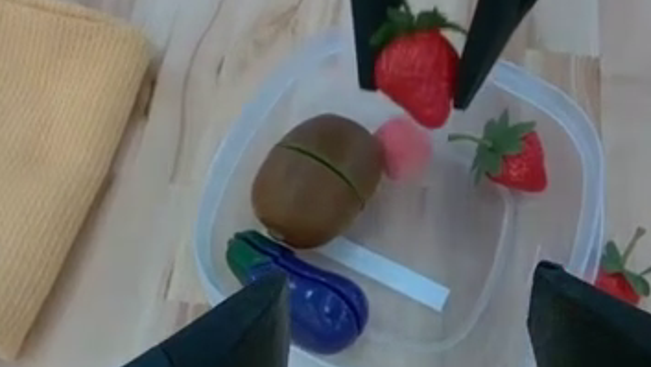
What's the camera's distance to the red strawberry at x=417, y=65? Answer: 21.1 centimeters
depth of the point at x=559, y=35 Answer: 35.2 centimeters
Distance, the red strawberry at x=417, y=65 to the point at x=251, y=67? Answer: 16.3 centimeters
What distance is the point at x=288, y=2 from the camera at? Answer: 37.3 centimeters
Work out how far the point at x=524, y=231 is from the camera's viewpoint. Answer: 29.7 centimeters
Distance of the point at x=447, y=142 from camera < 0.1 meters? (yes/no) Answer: No
